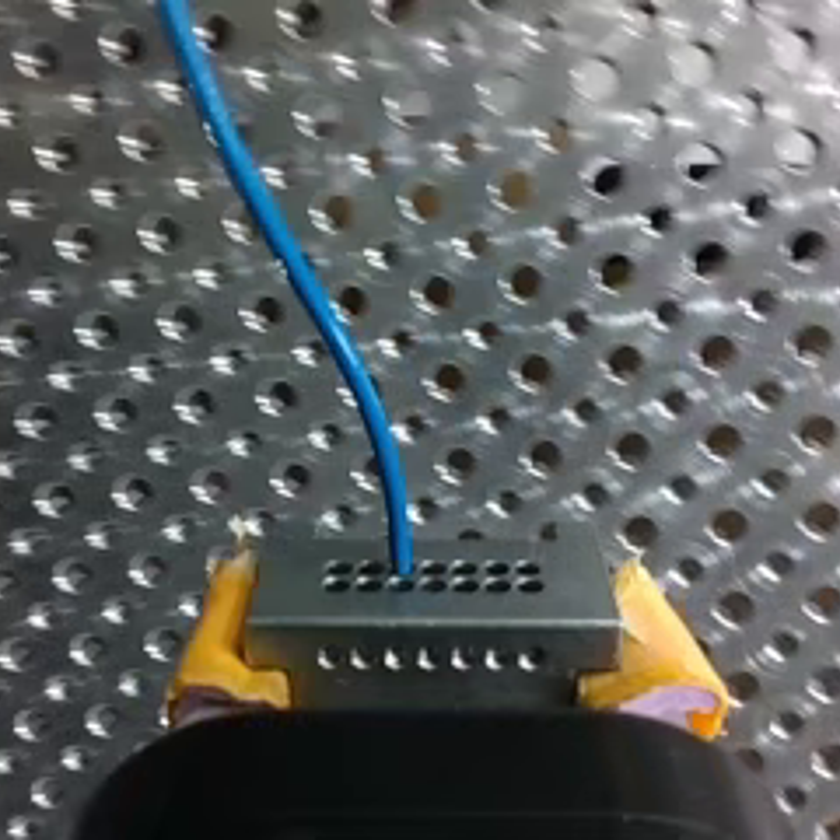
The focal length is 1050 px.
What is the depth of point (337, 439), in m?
0.250
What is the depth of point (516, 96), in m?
0.225
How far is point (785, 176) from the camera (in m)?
0.222
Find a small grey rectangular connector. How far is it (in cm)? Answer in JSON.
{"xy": [481, 631], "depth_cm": 12.4}
